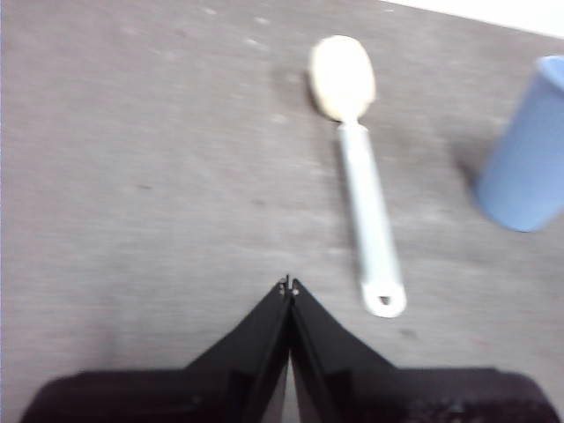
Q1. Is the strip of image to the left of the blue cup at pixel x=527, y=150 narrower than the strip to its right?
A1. no

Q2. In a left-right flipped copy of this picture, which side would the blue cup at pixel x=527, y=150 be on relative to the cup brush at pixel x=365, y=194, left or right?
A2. left

